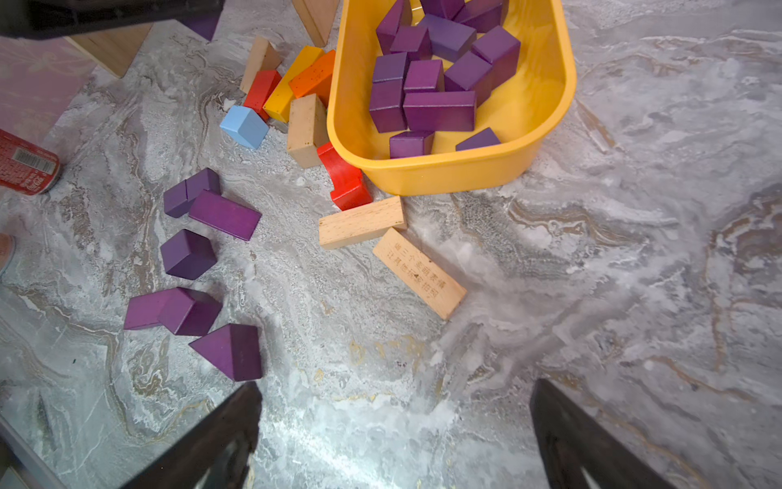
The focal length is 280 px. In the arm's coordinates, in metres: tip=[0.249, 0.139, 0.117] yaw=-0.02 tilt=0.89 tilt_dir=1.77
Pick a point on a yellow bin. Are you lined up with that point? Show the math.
Yellow bin: pixel (525, 109)
Where the gripper would land, going straight down: (432, 381)
Offset right in the image ~ 0.090 m
Offset up in the image ~ 0.195 m
Image right, in the arm's axes = (cos(yaw), sin(yaw)) = (cos(-0.02), sin(-0.02)) = (1.000, -0.020)
Image up, in the arm's axes = (-sin(yaw), cos(yaw)) = (0.020, 1.000)
Move = offset right * image right + offset up * image up = 0.090 * (1.000, -0.020) + 0.195 * (0.020, 1.000) = (0.094, 0.193) m
Goal = tip + move = (0.249, 0.139) + (0.094, 0.193) = (0.343, 0.332) m
Length of the move = sqrt(0.094**2 + 0.193**2) = 0.215 m
Lined up (within 0.02 m)? 0.215 >= 0.02, so no
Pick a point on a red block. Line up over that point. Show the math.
Red block: pixel (351, 196)
Where the gripper would land, going straight down: (432, 381)
Offset right in the image ~ -0.057 m
Offset up in the image ~ 0.130 m
Image right, in the arm's axes = (cos(yaw), sin(yaw)) = (cos(-0.02), sin(-0.02)) = (1.000, -0.020)
Image up, in the arm's axes = (-sin(yaw), cos(yaw)) = (0.020, 1.000)
Move = offset right * image right + offset up * image up = -0.057 * (1.000, -0.020) + 0.130 * (0.020, 1.000) = (-0.054, 0.131) m
Goal = tip + move = (0.249, 0.139) + (-0.054, 0.131) = (0.195, 0.270) m
Length of the move = sqrt((-0.054)**2 + 0.131**2) = 0.142 m
Lined up before the move (within 0.02 m)? 0.142 >= 0.02, so no
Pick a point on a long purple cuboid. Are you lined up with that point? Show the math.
Long purple cuboid: pixel (216, 211)
Where the gripper would land, going straight down: (432, 381)
Offset right in the image ~ -0.205 m
Offset up in the image ~ 0.139 m
Image right, in the arm's axes = (cos(yaw), sin(yaw)) = (cos(-0.02), sin(-0.02)) = (1.000, -0.020)
Image up, in the arm's axes = (-sin(yaw), cos(yaw)) = (0.020, 1.000)
Move = offset right * image right + offset up * image up = -0.205 * (1.000, -0.020) + 0.139 * (0.020, 1.000) = (-0.202, 0.143) m
Goal = tip + move = (0.249, 0.139) + (-0.202, 0.143) = (0.047, 0.282) m
Length of the move = sqrt((-0.202)**2 + 0.143**2) = 0.247 m
Lined up (within 0.02 m)? 0.247 >= 0.02, so no
